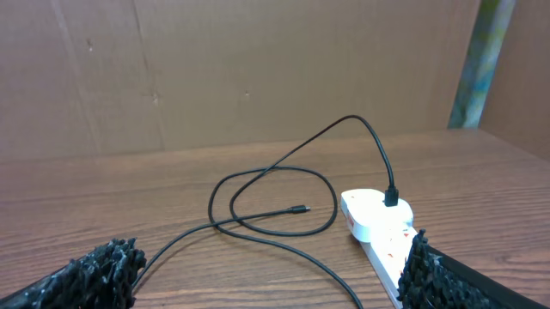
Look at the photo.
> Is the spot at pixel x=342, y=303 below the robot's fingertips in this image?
Yes.
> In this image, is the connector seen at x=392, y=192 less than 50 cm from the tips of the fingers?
Yes.
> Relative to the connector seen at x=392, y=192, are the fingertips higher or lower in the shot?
Lower.
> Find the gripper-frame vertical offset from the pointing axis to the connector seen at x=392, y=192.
Down by 9.6 cm.
